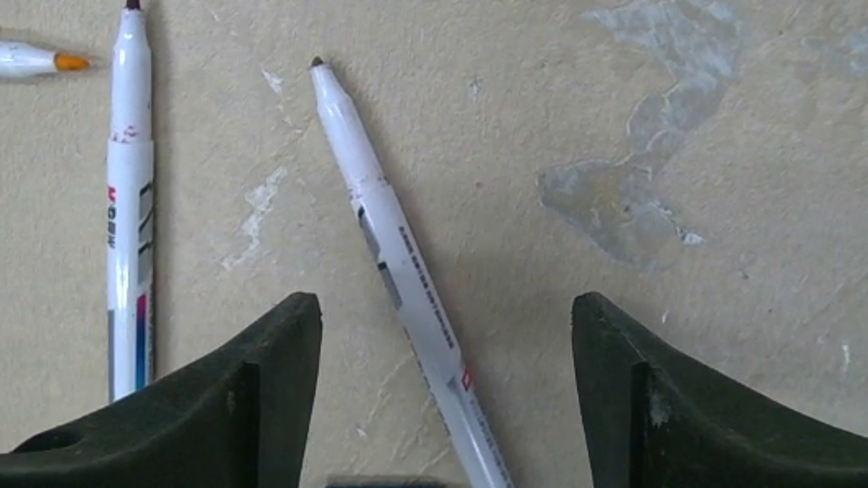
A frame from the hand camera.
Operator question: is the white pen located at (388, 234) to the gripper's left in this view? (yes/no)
yes
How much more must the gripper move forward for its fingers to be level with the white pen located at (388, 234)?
17mm
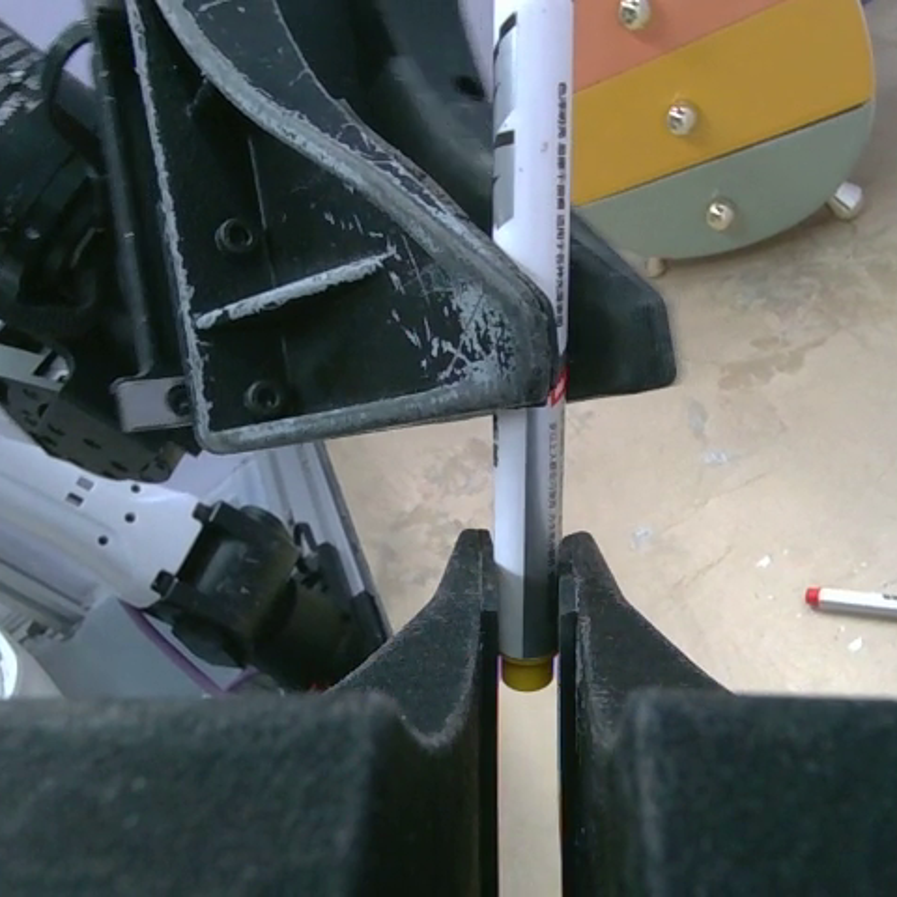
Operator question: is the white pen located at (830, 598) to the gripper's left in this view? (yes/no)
no
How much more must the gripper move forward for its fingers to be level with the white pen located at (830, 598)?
121mm
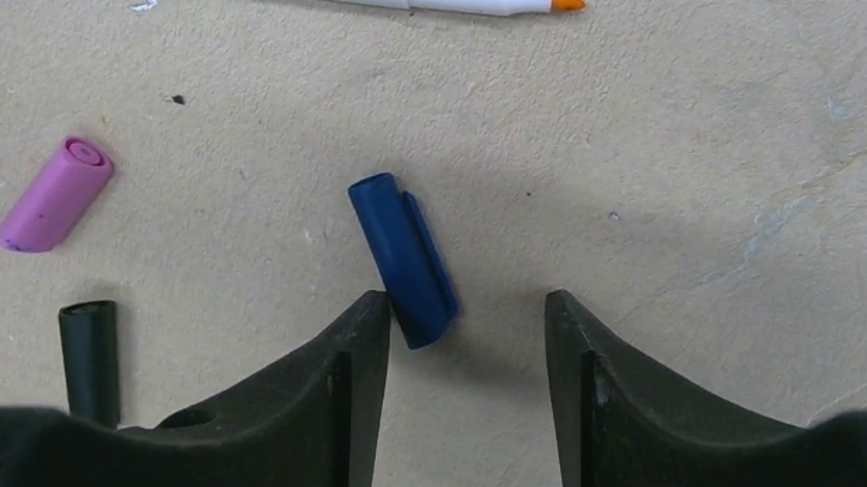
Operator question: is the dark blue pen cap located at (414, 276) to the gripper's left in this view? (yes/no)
yes
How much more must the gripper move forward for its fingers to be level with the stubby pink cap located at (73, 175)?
18mm
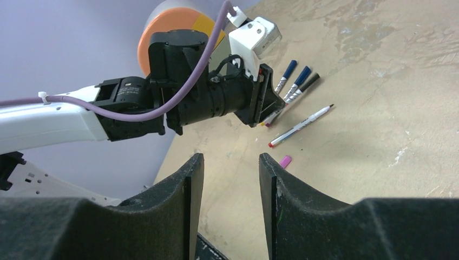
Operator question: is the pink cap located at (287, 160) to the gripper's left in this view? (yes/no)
no
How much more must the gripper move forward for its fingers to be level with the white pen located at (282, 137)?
180mm
